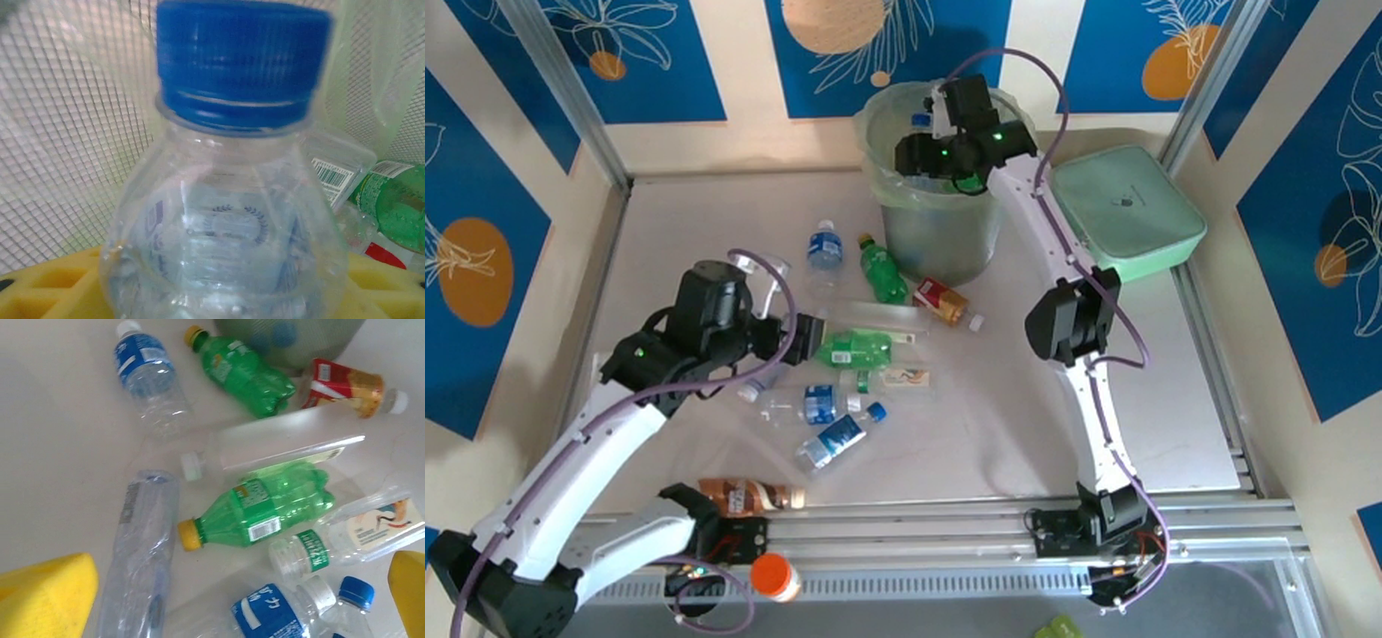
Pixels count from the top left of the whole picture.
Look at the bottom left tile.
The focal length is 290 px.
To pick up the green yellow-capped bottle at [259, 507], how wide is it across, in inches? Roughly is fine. 2 in
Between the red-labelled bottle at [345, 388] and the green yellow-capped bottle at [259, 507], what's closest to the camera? the green yellow-capped bottle
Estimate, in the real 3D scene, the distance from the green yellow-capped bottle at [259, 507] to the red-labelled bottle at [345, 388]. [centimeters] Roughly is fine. 18 cm
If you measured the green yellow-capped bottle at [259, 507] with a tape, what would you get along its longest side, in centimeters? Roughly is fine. 14 cm
